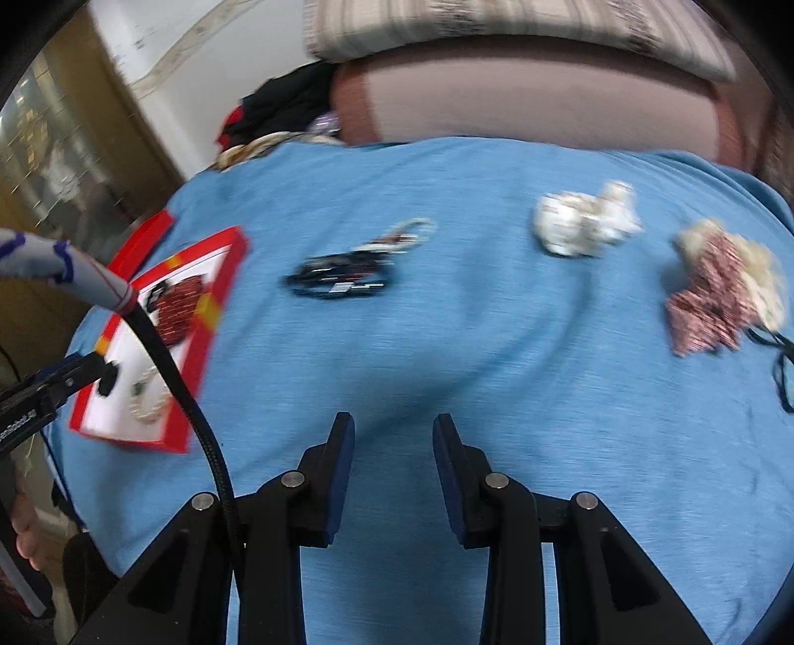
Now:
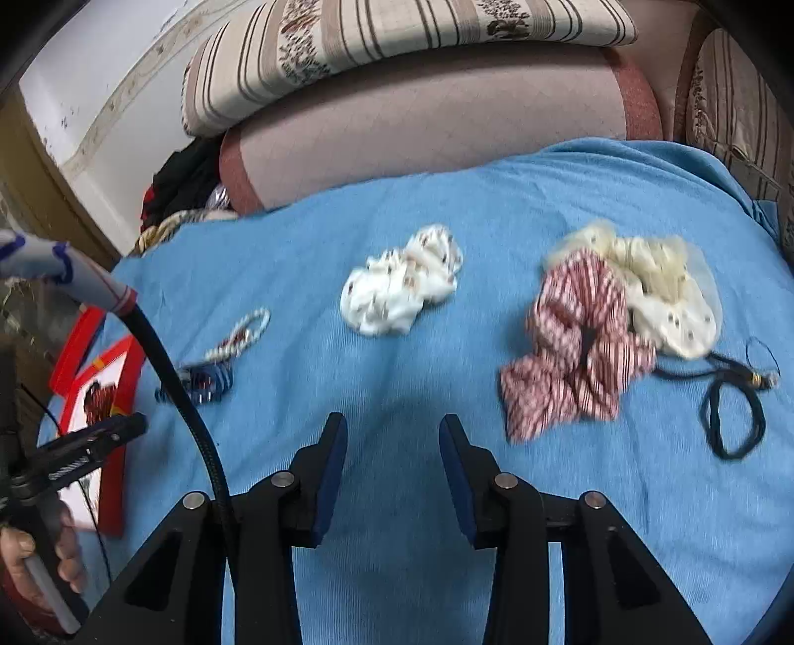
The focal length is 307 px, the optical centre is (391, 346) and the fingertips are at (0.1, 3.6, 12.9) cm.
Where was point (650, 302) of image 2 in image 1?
[751, 280]
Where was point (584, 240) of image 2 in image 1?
[709, 228]
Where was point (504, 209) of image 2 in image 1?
[638, 191]
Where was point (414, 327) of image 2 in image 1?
[602, 256]
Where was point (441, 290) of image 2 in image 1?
[633, 230]
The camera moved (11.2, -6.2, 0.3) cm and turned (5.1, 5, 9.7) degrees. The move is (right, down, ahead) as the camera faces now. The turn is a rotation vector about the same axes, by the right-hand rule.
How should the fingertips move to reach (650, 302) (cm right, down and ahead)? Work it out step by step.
Same point in image 1: (751, 280)
Lens distortion: too large to triangulate
Depth by eye ≈ 12.9 cm
Right of the camera ≈ 15.0 cm
Down from the camera ≈ -2.5 cm
Offset = (right, down, depth) - fingertips = (15.0, -2.5, 12.9) - (0.1, 3.6, 12.9) = (14.9, -6.1, 0.0) cm
If I closed now, would that point be between the fingertips? no
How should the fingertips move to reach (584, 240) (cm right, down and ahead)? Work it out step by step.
Same point in image 1: (709, 228)
Lens distortion: too large to triangulate
Depth by eye ≈ 16.9 cm
Right of the camera ≈ 13.1 cm
Down from the camera ≈ -7.2 cm
Offset = (right, down, depth) - fingertips = (13.1, -7.2, 16.9) - (0.1, 3.6, 12.9) = (13.0, -10.8, 4.0) cm
If I closed now, would that point be between the fingertips? no
